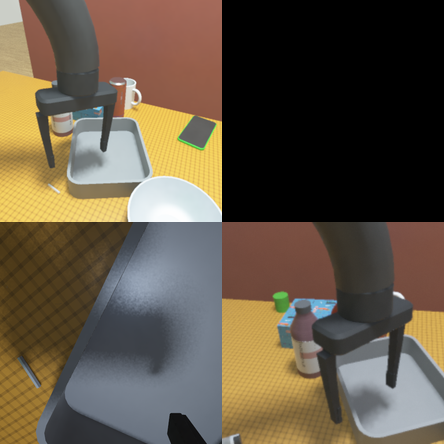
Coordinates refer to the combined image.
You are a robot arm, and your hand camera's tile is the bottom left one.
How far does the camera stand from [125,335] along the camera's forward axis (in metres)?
0.144

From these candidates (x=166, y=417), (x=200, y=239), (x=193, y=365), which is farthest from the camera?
(x=166, y=417)

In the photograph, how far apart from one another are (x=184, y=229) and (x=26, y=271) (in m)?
0.121

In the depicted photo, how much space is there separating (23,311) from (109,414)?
5.00 inches

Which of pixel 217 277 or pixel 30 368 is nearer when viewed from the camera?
pixel 217 277

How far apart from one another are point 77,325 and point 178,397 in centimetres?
11.5

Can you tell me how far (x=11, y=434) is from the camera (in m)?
0.196

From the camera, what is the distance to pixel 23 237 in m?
0.128

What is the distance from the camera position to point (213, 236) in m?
0.117

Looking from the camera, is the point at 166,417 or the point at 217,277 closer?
the point at 217,277

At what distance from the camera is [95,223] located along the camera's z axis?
122 mm

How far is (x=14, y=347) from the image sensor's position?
159 mm

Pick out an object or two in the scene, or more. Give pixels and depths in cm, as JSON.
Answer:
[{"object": "tray", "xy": [168, 341], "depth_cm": 14.3}]

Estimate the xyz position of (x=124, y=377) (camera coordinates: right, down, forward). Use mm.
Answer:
(12, 42, 158)

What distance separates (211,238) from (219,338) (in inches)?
2.96

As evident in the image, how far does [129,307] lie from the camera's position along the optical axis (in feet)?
0.447

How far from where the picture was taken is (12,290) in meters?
0.142

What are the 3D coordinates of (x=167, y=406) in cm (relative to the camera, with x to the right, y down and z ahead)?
(5.4, 7.0, 16.5)
